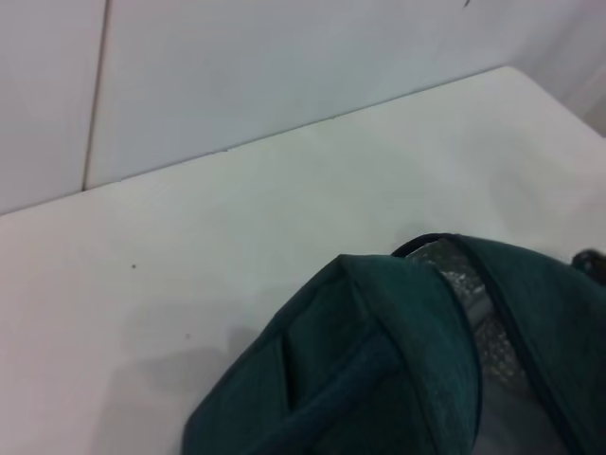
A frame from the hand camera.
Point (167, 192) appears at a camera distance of 42.0 centimeters.
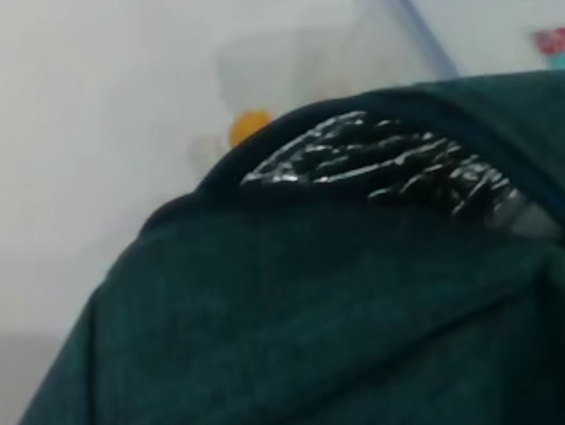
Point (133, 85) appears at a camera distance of 33.3 centimeters.
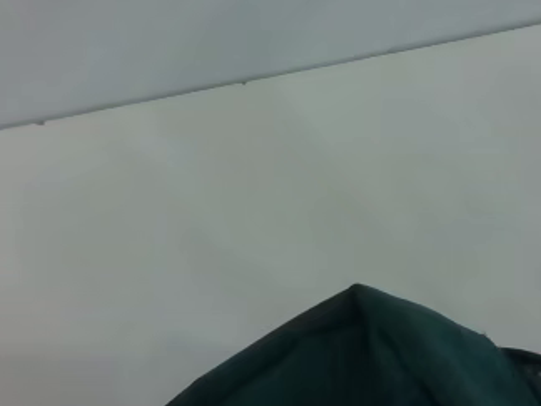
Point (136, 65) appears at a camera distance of 46.4 centimeters.
